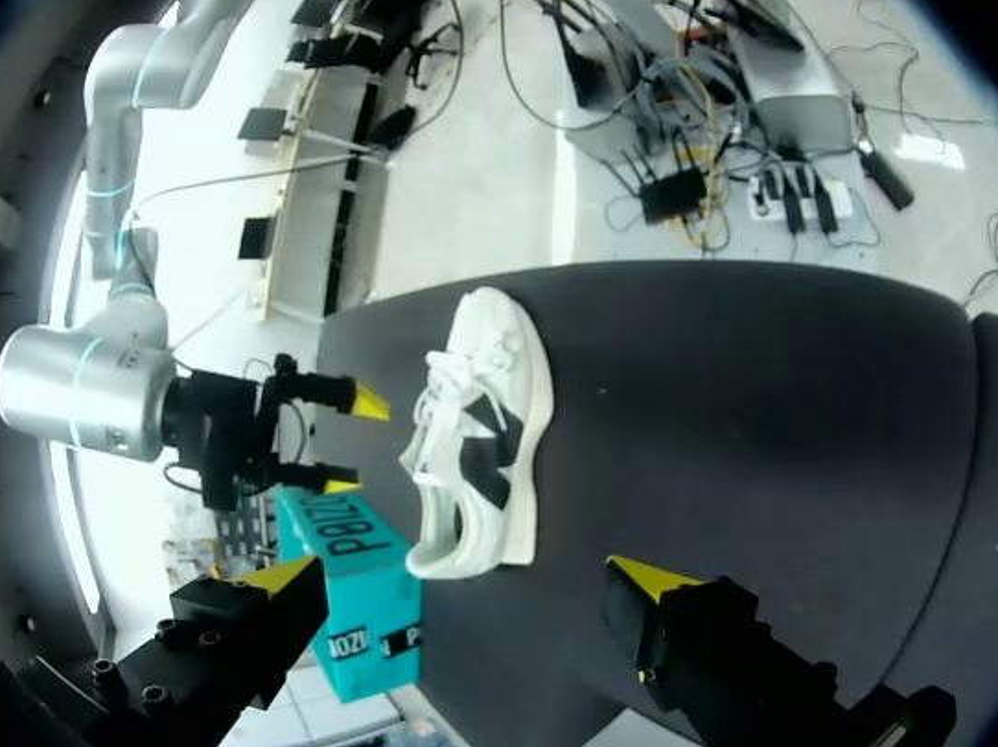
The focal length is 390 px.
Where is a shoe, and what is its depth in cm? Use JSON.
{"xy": [487, 403], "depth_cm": 34.8}
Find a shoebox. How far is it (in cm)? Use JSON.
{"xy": [367, 639], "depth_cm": 52.1}
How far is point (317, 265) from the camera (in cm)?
304.1
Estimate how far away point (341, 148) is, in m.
2.770
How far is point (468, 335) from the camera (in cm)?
36.1
